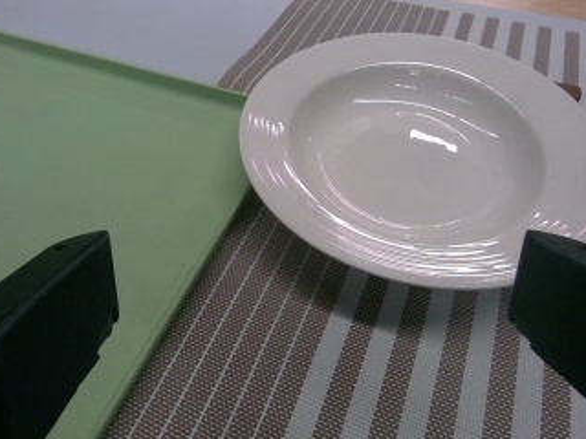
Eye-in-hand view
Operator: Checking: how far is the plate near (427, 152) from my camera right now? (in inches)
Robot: 11
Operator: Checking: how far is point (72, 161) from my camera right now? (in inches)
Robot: 11
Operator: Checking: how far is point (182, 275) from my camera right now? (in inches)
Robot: 9
